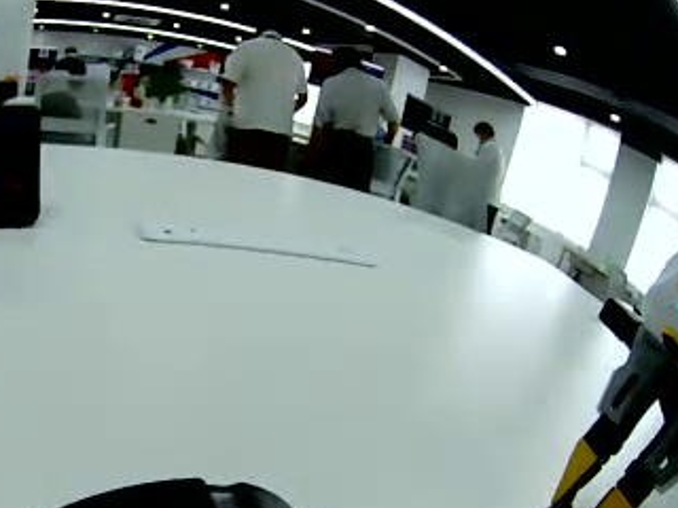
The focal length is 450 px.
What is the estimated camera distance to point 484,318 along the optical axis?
57.4cm

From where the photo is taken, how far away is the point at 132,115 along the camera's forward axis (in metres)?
3.058

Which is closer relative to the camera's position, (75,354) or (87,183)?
(75,354)

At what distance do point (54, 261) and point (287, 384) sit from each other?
0.219 m

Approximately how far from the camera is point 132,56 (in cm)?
574.4

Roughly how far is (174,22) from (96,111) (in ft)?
13.710

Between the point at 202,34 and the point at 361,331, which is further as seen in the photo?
the point at 202,34

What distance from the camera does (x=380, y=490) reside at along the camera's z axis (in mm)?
211

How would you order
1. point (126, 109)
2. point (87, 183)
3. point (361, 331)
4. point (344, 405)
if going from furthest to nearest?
1. point (126, 109)
2. point (87, 183)
3. point (361, 331)
4. point (344, 405)

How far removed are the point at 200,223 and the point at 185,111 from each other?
3.331 metres

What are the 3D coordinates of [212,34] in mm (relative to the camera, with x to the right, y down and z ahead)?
(-1576, -3421, 6179)

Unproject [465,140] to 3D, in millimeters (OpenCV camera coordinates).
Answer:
(2052, -1806, 6773)

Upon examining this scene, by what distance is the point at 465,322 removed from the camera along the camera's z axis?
0.523m

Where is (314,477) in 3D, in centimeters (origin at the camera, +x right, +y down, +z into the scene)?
(-0.8, 10.7, 20.2)

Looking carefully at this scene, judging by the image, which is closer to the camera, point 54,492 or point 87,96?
point 54,492

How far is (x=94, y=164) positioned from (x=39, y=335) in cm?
58.4

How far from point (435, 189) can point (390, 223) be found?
0.822m

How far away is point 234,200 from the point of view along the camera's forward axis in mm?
700

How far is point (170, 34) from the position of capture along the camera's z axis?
233.36 inches

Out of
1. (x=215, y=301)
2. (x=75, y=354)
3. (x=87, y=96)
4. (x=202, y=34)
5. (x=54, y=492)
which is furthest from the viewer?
(x=202, y=34)

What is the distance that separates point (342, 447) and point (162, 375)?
110 mm

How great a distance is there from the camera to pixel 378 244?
2.364 feet

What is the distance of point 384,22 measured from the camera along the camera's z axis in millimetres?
5572
